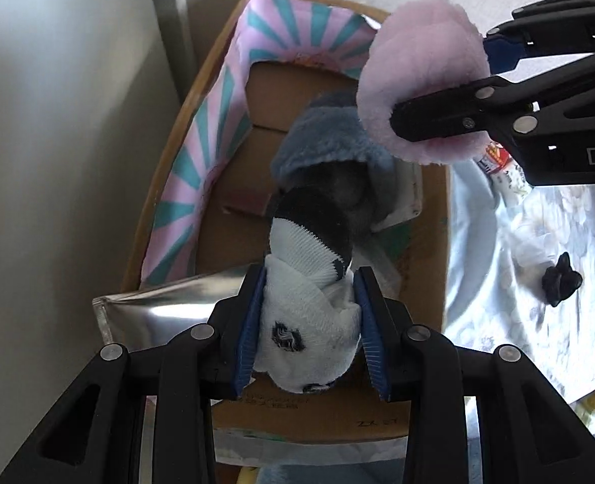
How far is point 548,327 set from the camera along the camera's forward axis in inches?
10.32

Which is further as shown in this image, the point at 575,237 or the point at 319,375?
the point at 575,237

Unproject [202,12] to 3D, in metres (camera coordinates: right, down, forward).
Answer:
(-0.112, -0.257, 0.268)

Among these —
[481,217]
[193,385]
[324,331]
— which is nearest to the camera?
[193,385]

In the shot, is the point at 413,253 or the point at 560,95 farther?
the point at 413,253

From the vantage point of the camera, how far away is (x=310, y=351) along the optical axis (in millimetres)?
101

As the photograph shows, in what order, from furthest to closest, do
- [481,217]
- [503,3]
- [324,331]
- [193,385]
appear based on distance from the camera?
[481,217]
[503,3]
[324,331]
[193,385]

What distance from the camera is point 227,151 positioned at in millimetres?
253

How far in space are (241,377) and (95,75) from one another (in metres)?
0.233

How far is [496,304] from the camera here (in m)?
0.261

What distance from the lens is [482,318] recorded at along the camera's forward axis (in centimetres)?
25.5

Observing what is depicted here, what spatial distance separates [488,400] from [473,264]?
0.238m

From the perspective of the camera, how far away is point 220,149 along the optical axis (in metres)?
0.241

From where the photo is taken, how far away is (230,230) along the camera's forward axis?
0.824 ft

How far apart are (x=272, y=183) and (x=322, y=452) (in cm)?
25.1

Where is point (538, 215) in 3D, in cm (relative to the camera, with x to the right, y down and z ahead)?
(30.4, -2.6, 30.2)

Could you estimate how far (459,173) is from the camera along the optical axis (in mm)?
285

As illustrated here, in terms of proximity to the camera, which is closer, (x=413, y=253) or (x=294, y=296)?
(x=294, y=296)

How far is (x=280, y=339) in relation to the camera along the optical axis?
0.338 ft

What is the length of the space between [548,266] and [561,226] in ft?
0.246

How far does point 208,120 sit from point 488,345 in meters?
0.319

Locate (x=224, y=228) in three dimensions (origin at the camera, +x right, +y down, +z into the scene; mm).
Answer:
(-60, -10, 251)

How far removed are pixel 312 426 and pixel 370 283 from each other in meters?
0.112
